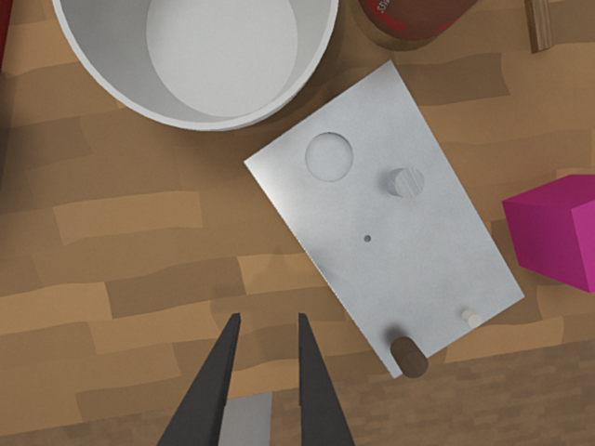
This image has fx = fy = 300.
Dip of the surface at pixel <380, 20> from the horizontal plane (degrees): 90°
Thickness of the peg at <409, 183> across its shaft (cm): 1.5 cm
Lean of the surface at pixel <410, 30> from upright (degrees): 0°
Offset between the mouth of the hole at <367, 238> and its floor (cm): 0.5 cm
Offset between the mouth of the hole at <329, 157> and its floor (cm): 0.5 cm
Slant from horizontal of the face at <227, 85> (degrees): 0°
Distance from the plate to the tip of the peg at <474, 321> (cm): 0.6 cm
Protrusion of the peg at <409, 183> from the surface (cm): 1.5 cm
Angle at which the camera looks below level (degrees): 80°
